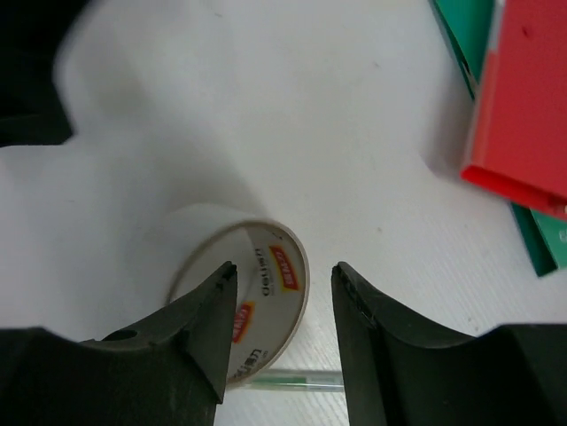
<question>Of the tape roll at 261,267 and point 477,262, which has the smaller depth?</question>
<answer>tape roll at 261,267</answer>
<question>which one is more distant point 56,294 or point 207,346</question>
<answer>point 56,294</answer>
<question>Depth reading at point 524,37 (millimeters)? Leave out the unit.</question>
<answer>234</answer>
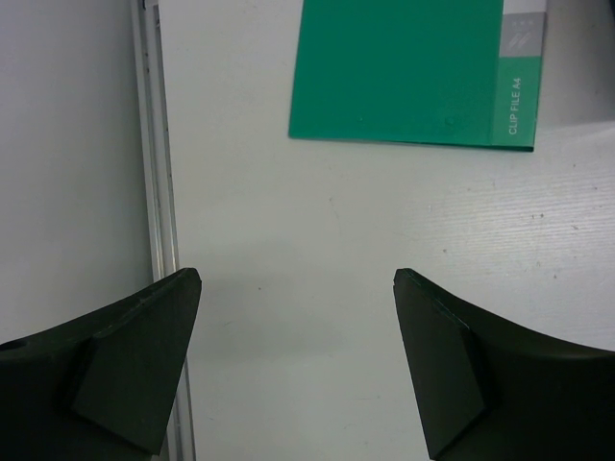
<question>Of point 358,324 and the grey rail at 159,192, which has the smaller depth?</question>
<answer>point 358,324</answer>
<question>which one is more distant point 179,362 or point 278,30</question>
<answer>point 278,30</answer>
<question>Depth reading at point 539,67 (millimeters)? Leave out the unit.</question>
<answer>340</answer>
